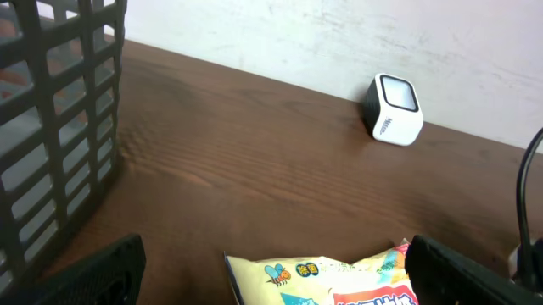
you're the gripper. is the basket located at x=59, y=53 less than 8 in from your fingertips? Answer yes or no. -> Yes.
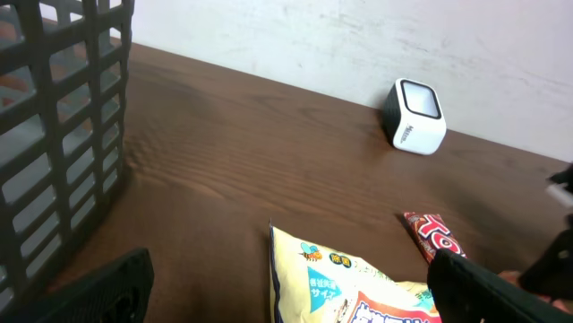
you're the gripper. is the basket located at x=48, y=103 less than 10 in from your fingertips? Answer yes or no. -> Yes.
